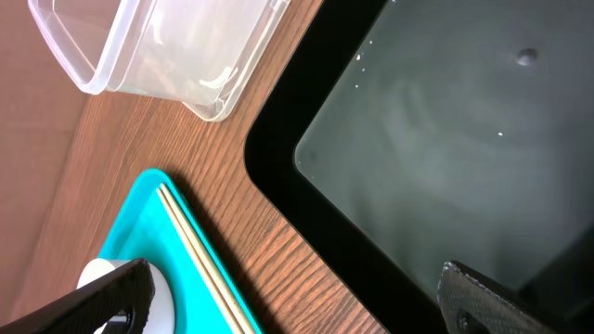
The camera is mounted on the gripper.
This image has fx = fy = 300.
1. What left-right and up-down translation of the end effector aligns it with the wooden chopstick @ (x=217, y=296), leaving depth alone (centimeters)? Use a full sentence.
To face the wooden chopstick @ (x=217, y=296) head-on, the hand should translate 6.3cm to the left and 12.7cm down.
2. Check the distance from my fingertips to the teal tray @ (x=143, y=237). Answer in centimeters. Use a full sentence.
The gap from the gripper tips to the teal tray is around 28.9cm.
